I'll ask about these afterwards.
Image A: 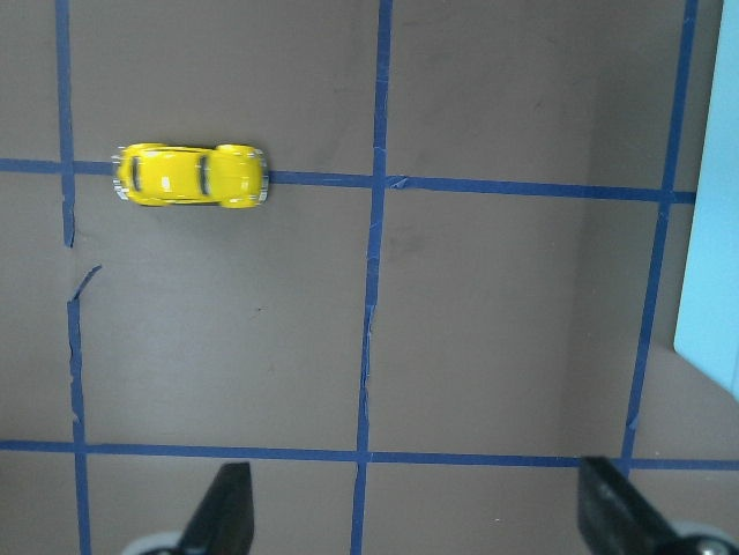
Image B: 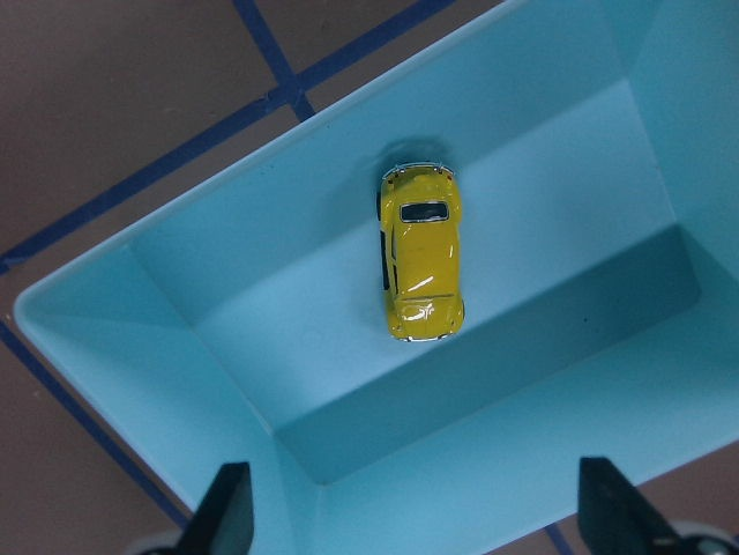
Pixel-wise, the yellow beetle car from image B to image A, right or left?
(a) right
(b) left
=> b
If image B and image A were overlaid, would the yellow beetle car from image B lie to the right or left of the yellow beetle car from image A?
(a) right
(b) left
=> a
